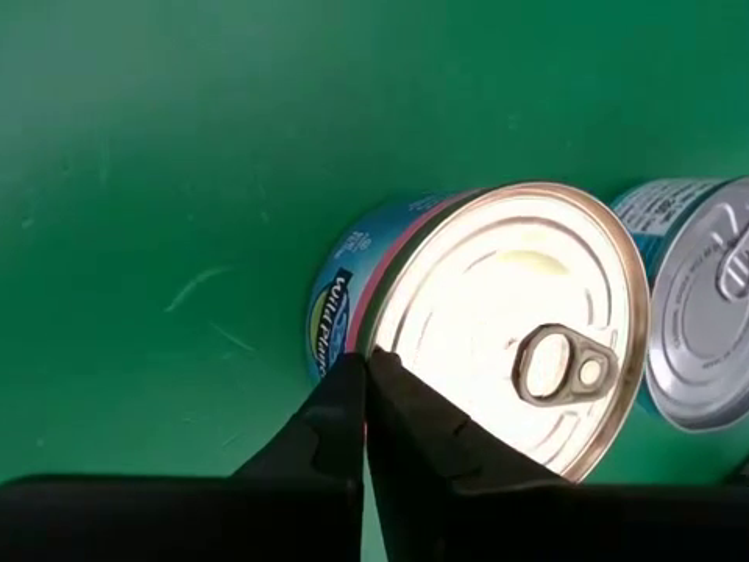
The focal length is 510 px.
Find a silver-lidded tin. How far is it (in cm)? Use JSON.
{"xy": [710, 227], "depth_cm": 16.1}
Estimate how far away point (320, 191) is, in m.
0.137
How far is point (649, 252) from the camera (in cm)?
15.6
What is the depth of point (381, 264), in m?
0.112
